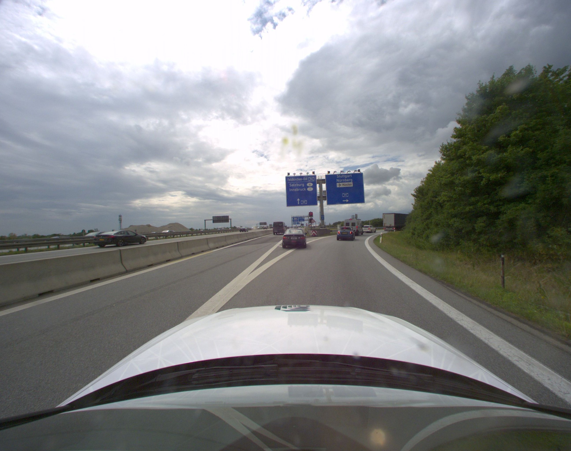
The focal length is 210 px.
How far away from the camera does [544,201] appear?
7.91m

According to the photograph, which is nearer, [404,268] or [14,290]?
[14,290]

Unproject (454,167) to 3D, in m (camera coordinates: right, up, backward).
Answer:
(8.99, 3.08, -11.64)

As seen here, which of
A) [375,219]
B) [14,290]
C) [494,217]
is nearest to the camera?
[14,290]

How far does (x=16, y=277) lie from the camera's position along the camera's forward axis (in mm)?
4678

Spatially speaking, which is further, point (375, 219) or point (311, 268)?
point (375, 219)

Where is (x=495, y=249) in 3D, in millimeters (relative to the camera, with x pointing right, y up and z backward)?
(9319, -1119, -9675)

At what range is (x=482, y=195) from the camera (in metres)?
11.5

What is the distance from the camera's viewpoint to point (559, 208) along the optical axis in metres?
7.92

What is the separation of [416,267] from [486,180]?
19.1 feet

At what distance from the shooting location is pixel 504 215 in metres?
8.82

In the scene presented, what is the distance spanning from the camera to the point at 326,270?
23.9 ft

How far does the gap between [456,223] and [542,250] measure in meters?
4.24

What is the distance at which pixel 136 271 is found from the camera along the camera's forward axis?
25.0 feet

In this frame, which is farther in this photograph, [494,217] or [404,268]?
[494,217]

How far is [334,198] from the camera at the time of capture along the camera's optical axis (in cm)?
3939

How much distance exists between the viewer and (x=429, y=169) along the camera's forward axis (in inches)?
774

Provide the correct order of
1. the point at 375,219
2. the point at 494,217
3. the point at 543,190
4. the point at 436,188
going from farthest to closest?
the point at 375,219 > the point at 436,188 > the point at 494,217 > the point at 543,190

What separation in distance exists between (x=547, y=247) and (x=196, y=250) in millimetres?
15360

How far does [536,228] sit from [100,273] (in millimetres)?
15793

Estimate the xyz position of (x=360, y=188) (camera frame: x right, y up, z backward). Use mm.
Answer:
(12980, 6544, -39253)

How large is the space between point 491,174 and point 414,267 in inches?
241

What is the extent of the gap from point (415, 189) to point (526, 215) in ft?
36.8
